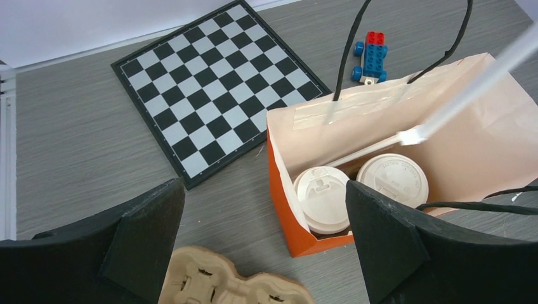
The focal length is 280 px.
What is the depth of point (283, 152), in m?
0.31
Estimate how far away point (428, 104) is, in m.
0.32
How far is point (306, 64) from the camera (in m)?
0.56
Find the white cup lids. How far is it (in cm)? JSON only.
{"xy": [391, 179], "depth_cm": 35.1}
